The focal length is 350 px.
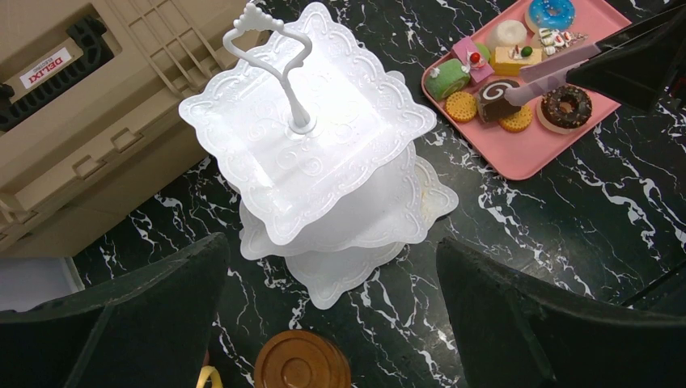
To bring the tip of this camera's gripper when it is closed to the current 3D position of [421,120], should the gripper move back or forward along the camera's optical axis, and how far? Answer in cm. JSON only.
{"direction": "forward", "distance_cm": 10.1}

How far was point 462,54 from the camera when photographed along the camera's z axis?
1.638ft

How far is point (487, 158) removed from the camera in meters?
0.50

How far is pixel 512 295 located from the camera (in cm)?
8.6

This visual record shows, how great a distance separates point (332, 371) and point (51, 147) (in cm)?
39.8

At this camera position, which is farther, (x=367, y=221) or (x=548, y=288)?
(x=367, y=221)

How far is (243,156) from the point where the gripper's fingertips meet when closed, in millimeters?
138

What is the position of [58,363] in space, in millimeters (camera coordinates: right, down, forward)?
(-47, 28, 59)

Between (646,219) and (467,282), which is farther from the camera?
(646,219)

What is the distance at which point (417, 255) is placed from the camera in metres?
0.49

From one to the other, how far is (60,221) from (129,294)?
1.522 ft

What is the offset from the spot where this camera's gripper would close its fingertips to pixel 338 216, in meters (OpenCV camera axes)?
(0.004, 0.002, 0.221)

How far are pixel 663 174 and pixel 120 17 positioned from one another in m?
0.71

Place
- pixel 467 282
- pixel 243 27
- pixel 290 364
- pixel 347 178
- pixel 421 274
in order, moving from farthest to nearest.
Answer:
pixel 421 274 > pixel 290 364 > pixel 347 178 > pixel 243 27 > pixel 467 282

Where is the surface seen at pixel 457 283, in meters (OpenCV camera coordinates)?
(0.043, 0.030, 0.123)

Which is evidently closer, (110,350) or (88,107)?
(110,350)

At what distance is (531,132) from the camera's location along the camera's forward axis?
19.94 inches

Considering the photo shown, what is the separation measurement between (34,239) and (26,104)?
178mm

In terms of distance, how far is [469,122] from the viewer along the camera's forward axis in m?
0.52

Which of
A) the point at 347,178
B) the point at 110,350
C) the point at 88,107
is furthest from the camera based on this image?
the point at 88,107

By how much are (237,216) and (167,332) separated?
446 mm

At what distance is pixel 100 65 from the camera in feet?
1.16

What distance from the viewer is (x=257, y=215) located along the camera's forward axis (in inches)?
9.84

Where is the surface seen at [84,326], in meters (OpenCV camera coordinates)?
(-0.047, 0.024, 0.064)

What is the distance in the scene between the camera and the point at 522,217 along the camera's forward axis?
1.595ft

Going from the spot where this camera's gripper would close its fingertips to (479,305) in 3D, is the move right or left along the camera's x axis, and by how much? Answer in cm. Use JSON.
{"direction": "right", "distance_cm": 4.5}
